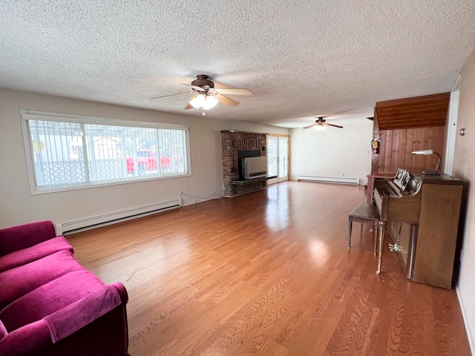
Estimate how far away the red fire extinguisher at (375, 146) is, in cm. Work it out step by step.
Edges: (376, 137), (374, 154)
Actual span ≈ 34.7 cm
Span in pixels = √((376 − 374)² + (154 − 137)²) = 17 px
Focal length ≈ 230 px
Depth = focal length × actual span ÷ span in pixels = 230 × 34.7 ÷ 17 = 469.5 cm
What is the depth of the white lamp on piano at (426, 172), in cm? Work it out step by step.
Edges: (412, 154), (440, 155)
Actual span ≈ 28.7 cm
Span in pixels = √((440 − 412)² + (155 − 154)²) = 28 px
Depth = focal length × actual span ÷ span in pixels = 230 × 28.7 ÷ 28 = 235.8 cm
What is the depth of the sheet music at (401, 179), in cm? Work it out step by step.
Edges: (406, 170), (398, 188)
Actual span ≈ 24.4 cm
Span in pixels = √((406 − 398)² + (188 − 170)²) = 20 px
Depth = focal length × actual span ÷ span in pixels = 230 × 24.4 ÷ 20 = 280.6 cm
